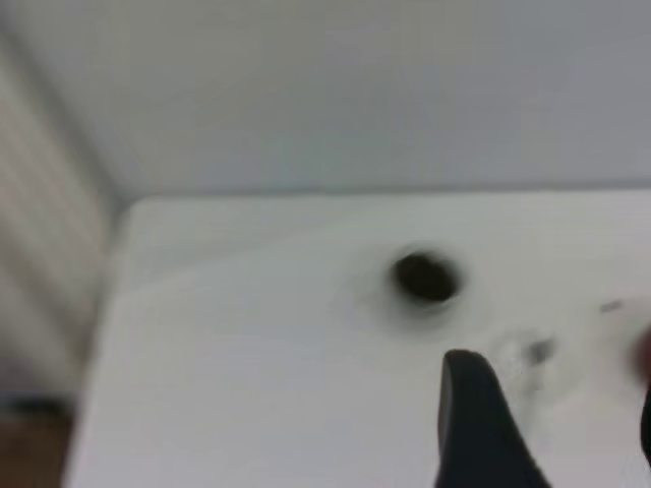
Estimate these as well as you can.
Of point 195,266 and point 557,46, the one with the larger depth is point 195,266.
Of point 557,453 and point 440,237, the one with the larger depth is point 440,237.
Point 349,281 lies at roughly 747mm from the camera.
